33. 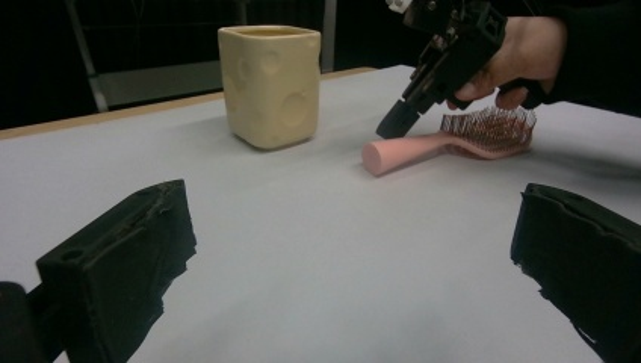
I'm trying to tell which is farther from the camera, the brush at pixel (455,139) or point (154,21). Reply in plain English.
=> Point (154,21) is more distant.
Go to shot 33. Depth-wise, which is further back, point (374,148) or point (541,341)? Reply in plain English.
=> The more distant is point (374,148).
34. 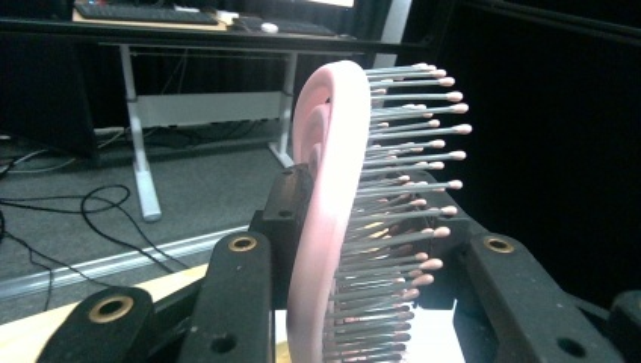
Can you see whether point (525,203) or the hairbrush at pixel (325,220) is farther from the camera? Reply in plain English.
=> It's point (525,203).
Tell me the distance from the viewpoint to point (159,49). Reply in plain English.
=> The camera is 142.7 centimeters from point (159,49).
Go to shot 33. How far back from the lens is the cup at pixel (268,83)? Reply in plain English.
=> 29.7 centimeters from the camera.
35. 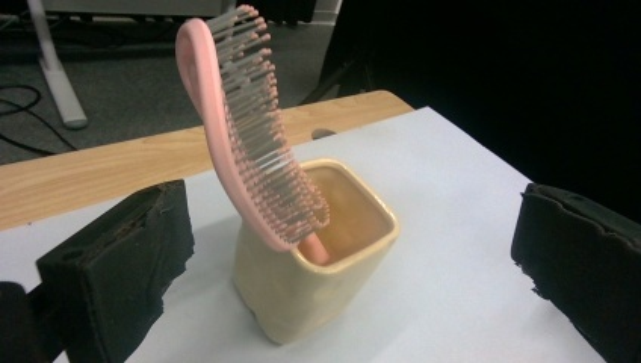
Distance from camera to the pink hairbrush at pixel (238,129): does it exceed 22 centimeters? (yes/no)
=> No.
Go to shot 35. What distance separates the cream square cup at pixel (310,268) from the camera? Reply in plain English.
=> Roughly 17.3 centimeters from the viewpoint.
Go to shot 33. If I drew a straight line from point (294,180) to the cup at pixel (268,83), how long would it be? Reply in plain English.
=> I'd say 9.2 centimeters.
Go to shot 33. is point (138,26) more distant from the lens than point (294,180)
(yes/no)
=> Yes.
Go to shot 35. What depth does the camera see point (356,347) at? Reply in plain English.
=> 26.0 centimeters or so.
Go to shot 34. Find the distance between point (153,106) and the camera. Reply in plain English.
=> The camera is 149.1 centimeters from point (153,106).
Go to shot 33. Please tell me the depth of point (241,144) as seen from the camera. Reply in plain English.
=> Its depth is about 34.7 centimeters.
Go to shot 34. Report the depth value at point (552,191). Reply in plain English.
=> It's about 104.1 centimeters away.
